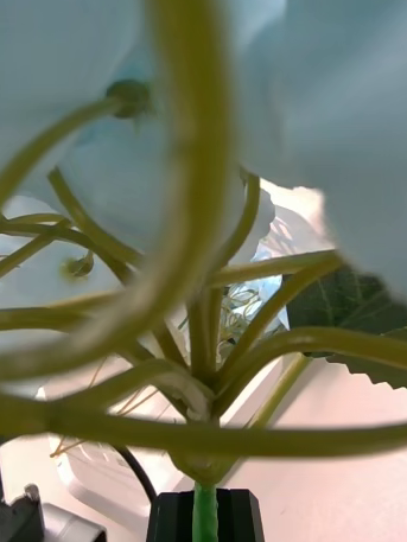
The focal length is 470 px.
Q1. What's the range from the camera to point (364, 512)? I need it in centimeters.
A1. 38.1 centimeters

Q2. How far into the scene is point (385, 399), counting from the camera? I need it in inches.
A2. 16.8 inches

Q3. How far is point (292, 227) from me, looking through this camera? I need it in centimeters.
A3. 50.4 centimeters

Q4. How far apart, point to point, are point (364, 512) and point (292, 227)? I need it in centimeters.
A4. 27.7 centimeters

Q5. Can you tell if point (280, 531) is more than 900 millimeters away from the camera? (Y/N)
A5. N

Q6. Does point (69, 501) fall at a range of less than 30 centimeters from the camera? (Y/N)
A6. N

